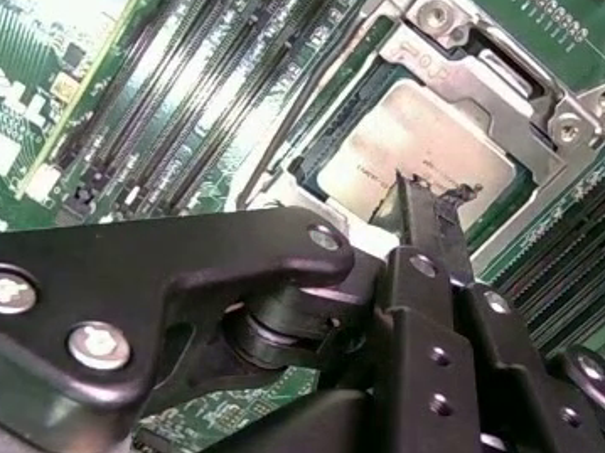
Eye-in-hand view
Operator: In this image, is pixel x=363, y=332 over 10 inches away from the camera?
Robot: nope
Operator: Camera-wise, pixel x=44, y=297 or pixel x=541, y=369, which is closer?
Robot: pixel x=44, y=297
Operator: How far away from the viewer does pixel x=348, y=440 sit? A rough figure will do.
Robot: 3 inches
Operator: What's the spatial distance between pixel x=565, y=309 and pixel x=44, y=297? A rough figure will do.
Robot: 7 inches
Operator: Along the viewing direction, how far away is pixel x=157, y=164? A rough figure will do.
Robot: 7 inches
